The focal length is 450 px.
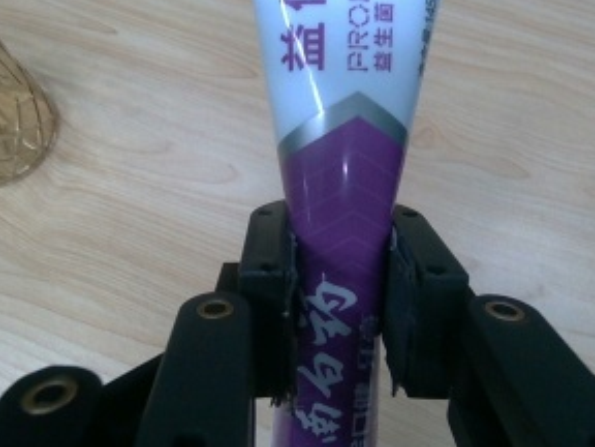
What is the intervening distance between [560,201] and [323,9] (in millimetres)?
212

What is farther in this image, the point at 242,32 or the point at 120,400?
the point at 242,32

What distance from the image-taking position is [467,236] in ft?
0.76

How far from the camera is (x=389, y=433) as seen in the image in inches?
7.99

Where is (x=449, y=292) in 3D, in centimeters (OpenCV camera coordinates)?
(2.6, 1.2, 7.7)

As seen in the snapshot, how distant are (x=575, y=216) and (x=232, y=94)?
0.20 meters

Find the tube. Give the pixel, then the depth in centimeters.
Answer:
(346, 127), 8.0 centimeters

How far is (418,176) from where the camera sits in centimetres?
24.3

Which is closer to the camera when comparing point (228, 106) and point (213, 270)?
point (213, 270)

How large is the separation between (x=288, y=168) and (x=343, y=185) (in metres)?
0.01

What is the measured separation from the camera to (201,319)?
0.231ft

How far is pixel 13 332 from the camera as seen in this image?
0.22 meters

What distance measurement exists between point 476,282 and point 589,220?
7.0cm

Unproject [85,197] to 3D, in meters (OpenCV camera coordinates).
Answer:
(-0.117, -0.014, 0.244)

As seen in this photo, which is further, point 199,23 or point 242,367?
point 199,23

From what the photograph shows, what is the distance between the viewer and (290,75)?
79 millimetres

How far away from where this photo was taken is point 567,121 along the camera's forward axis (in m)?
0.25

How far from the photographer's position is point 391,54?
0.252 ft

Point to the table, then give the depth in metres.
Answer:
(575, 179), 0.241 metres
